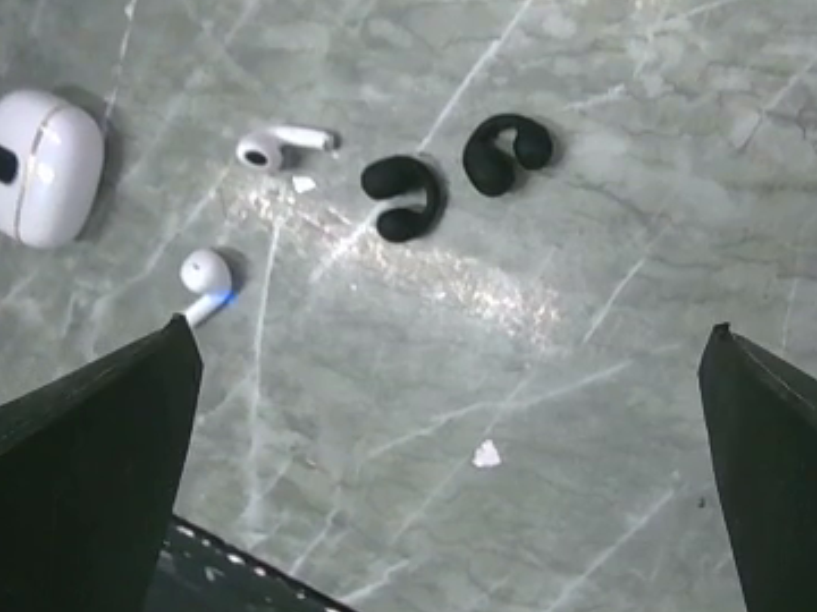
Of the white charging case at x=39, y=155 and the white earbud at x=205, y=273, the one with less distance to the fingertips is the white earbud.
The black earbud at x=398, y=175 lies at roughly 0.275 m from the camera.
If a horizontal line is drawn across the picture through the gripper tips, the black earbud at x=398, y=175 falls above it.
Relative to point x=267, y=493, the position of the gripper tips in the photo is higher.
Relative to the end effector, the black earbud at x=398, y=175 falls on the left.
